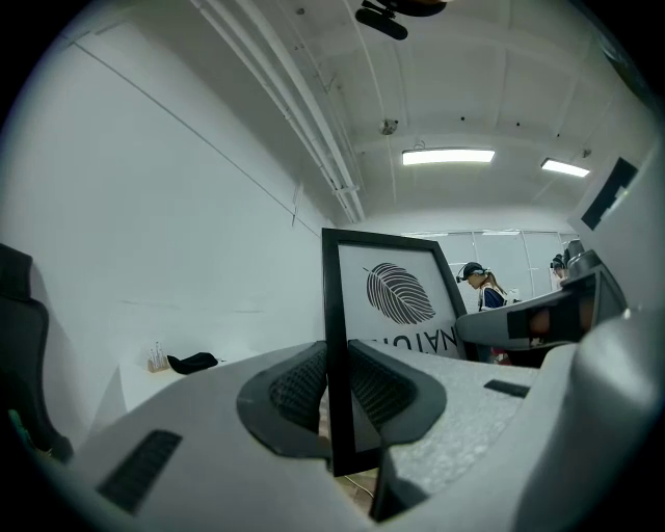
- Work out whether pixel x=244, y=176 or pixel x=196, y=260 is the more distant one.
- Pixel x=244, y=176.
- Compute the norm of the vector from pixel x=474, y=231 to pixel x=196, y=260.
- Around 368.6 centimeters.
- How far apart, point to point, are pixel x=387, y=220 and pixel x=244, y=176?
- Around 246.4 centimeters.
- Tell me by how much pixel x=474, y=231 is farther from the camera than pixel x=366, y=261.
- Around 208.3 centimeters.
